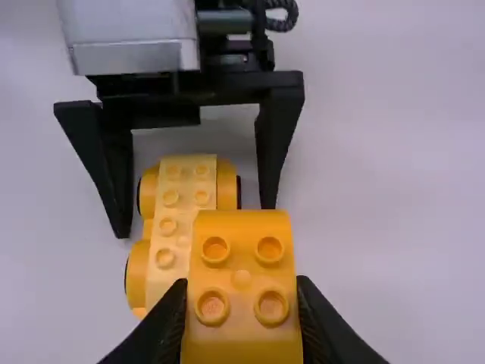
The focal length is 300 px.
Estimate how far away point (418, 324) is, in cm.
16.6
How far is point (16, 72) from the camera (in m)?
0.256
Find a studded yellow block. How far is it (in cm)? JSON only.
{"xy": [241, 320], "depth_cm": 7.9}
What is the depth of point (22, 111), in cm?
23.3
